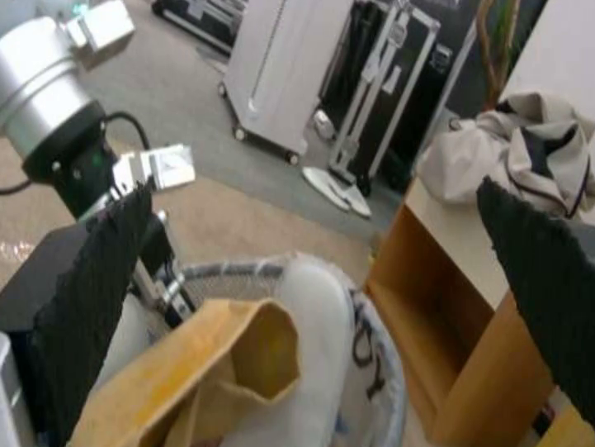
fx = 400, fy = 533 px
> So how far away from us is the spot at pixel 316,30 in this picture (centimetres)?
approx. 173.7 centimetres
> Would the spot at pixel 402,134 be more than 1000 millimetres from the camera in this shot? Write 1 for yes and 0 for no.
1
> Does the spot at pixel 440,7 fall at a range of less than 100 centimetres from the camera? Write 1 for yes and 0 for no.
0
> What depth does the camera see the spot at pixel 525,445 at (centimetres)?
approx. 116.0 centimetres
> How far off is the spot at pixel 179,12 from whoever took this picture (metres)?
approx. 2.998 metres
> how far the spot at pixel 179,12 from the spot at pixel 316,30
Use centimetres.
approx. 170.6 centimetres
